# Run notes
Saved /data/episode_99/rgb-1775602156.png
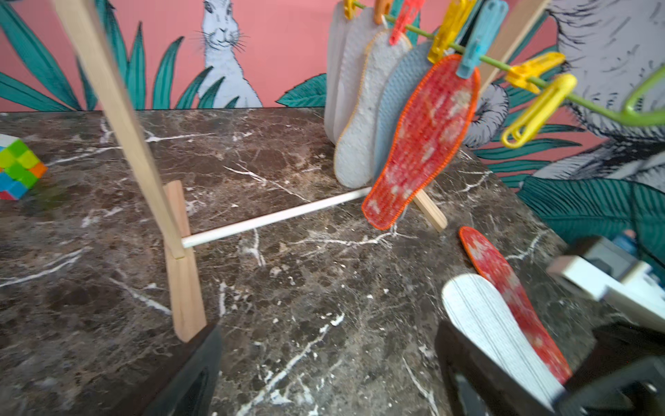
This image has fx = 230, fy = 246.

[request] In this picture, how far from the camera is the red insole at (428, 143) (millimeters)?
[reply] 277 millimeters.
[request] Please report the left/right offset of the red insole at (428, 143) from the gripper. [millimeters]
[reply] Right: 121 millimeters.
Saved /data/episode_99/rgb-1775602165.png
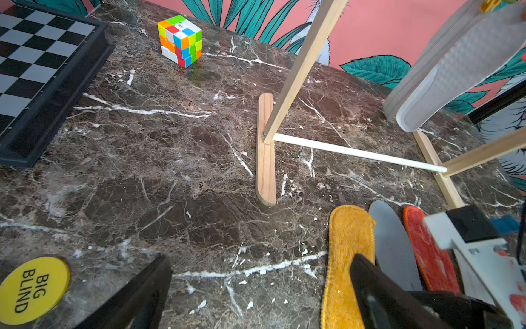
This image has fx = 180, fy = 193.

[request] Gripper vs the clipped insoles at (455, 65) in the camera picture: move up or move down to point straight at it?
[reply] Up.
